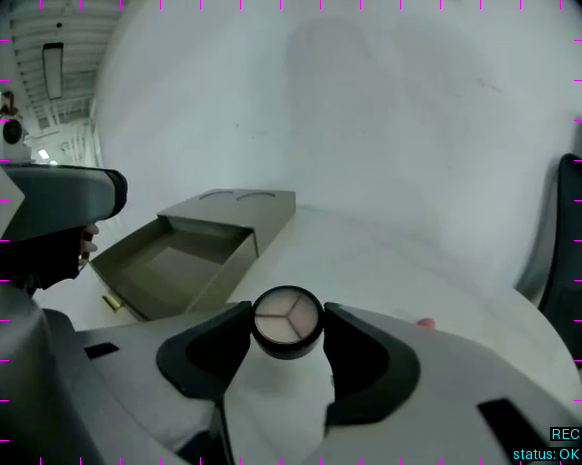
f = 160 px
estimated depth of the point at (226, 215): 239 millimetres.
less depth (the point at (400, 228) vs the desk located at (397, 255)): The desk located at (397, 255).
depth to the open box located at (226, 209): 263 millimetres.
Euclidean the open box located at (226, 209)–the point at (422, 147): 378 millimetres.
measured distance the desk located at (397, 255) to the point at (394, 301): 97 millimetres.
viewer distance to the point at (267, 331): 86 millimetres.
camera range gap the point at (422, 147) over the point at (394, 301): 54 millimetres.
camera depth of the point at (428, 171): 240 millimetres.
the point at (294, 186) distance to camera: 370 millimetres.
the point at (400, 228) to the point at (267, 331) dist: 341 millimetres.
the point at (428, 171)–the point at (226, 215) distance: 374 millimetres.
